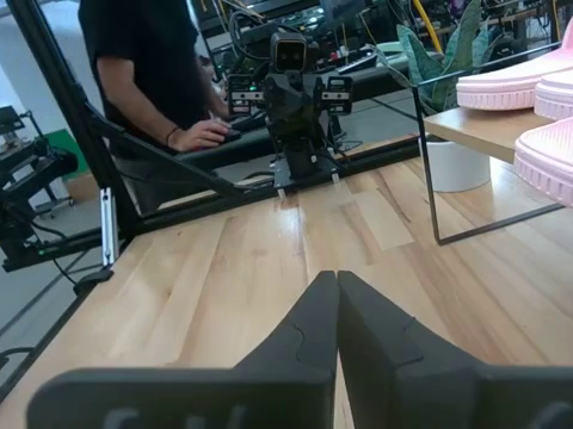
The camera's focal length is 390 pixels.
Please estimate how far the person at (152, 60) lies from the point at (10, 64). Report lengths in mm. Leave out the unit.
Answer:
4539
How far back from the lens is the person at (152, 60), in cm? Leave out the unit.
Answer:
95.0
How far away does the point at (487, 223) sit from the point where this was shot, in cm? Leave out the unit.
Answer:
44.7
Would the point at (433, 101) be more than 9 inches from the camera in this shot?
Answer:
Yes.
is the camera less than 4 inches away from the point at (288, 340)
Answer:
Yes.
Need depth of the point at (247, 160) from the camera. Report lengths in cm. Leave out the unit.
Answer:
108.9
